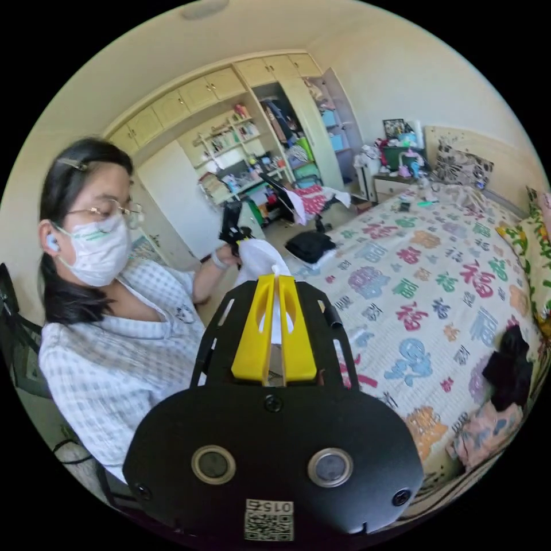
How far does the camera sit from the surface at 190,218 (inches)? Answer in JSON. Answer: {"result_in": 94.9}
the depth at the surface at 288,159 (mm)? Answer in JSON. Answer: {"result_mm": 1977}
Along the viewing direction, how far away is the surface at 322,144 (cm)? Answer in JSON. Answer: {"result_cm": 186.0}
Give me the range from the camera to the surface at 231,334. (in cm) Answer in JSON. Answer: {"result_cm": 7.4}
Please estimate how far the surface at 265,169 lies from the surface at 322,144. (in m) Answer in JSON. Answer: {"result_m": 0.982}
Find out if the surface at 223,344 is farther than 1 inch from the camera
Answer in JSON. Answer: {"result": true}
